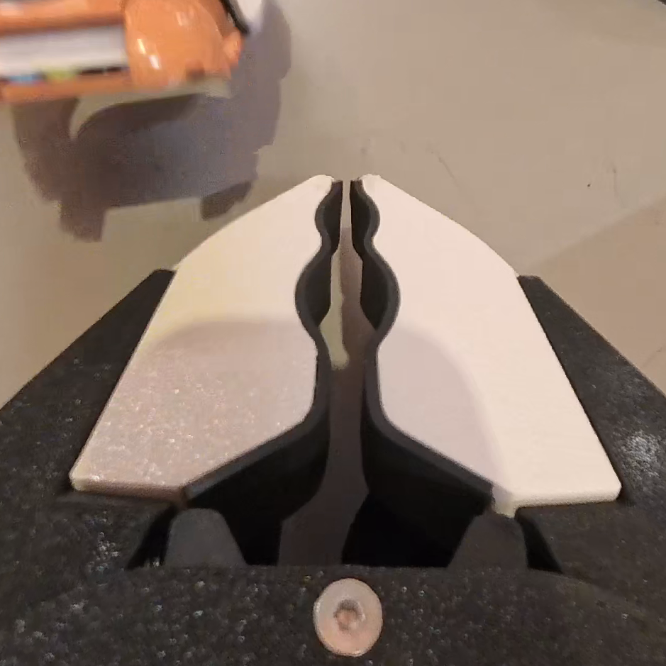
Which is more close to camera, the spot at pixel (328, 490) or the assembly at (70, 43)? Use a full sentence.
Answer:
Between the spot at pixel (328, 490) and the assembly at (70, 43), the lens is nearest to the assembly at (70, 43).
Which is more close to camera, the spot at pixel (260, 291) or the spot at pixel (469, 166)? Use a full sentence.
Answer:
Between the spot at pixel (260, 291) and the spot at pixel (469, 166), the lens is nearest to the spot at pixel (260, 291).
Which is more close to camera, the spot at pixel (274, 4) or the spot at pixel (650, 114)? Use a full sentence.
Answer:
Between the spot at pixel (274, 4) and the spot at pixel (650, 114), the lens is nearest to the spot at pixel (650, 114).
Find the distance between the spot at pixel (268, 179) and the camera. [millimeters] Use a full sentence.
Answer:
Measured from the camera, the spot at pixel (268, 179) is 188mm away.
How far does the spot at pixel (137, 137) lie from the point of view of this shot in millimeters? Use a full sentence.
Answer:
The spot at pixel (137, 137) sits 198mm from the camera.
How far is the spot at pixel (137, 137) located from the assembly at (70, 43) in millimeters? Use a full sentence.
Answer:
The straight-line distance between the spot at pixel (137, 137) and the assembly at (70, 43) is 93mm.
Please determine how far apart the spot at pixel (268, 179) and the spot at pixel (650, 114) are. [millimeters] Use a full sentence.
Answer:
The spot at pixel (268, 179) and the spot at pixel (650, 114) are 131mm apart.
